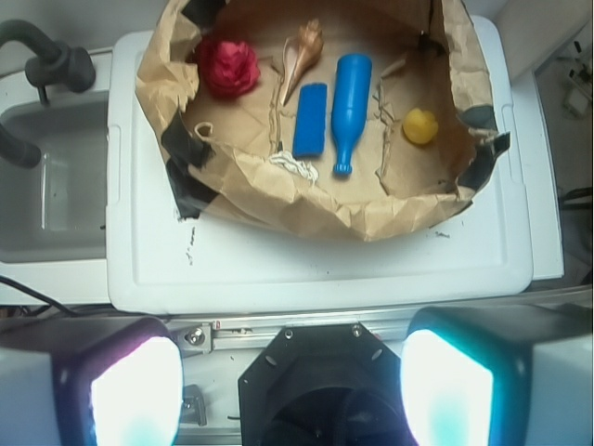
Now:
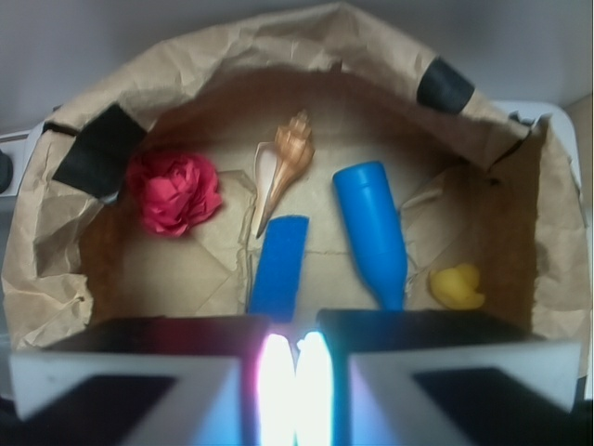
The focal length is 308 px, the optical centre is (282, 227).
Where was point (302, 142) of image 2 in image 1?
[315, 33]
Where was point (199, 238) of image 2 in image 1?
[242, 104]
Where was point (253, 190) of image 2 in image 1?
[281, 71]
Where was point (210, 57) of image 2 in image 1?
out of view
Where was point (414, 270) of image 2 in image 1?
[392, 123]
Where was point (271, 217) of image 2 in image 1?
[293, 91]
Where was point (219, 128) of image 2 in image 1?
[257, 28]
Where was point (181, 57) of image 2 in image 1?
out of view
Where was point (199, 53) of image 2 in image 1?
out of view
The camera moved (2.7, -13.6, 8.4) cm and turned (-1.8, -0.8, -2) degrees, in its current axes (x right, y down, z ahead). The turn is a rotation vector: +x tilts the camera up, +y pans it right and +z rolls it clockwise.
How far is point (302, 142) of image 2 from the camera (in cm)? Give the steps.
Match in image 1: (315, 33)
Lens distortion: too large to triangulate
Estimated depth ~ 18.8 cm
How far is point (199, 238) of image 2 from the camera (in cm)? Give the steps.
Match in image 1: (242, 104)
Lens distortion: small
Without the rotation = (242, 104) rotated by (1.8, 0.8, 2) degrees = (250, 92)
Disparity in y = 92 - 238 = -146 px
Pixels from centre = 92 - 227 = -135 px
Depth = (focal length * move down - pixels from centre * move ahead) / disparity = (308 * (-13.6) - (-135) * 8.4) / (-146) = (-4188.8 - (-1134)) / (-146) = -3054.8 / (-146) = 20.9 cm
